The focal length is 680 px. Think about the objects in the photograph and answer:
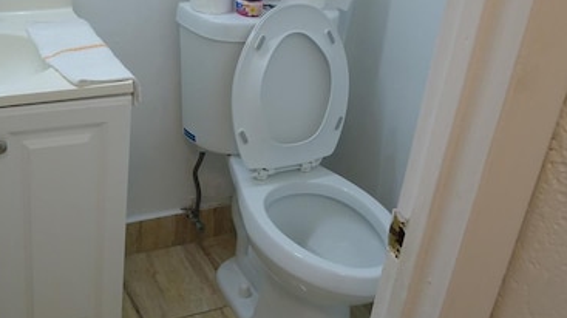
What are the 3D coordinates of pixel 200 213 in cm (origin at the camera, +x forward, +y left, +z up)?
(221, 27, -18)

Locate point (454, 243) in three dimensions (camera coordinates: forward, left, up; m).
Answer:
(0.66, -0.16, -0.08)

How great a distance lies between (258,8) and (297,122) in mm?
318

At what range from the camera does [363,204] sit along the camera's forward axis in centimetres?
179

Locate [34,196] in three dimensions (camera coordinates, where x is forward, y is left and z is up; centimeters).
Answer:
(137, 51, -8)

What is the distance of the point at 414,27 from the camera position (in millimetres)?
1857

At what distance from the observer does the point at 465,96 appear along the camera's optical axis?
0.62 m

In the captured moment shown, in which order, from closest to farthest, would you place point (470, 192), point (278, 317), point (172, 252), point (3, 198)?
point (470, 192) → point (3, 198) → point (278, 317) → point (172, 252)

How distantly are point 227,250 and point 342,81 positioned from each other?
751 millimetres

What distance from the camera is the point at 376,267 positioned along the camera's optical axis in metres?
1.64

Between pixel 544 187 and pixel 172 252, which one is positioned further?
pixel 172 252

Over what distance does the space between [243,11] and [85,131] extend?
1.88 feet

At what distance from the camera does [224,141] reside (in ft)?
6.05

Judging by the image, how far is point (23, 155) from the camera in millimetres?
1320

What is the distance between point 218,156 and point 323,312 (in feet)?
2.15

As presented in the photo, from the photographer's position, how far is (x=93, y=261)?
1.52 meters

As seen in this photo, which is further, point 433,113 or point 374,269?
point 374,269

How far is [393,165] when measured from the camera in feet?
6.62

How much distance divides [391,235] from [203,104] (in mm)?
1115

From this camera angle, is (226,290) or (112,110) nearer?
(112,110)

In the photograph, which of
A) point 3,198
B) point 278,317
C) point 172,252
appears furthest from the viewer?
point 172,252

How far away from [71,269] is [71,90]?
438mm

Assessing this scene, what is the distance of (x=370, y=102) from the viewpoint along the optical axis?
2.09 metres
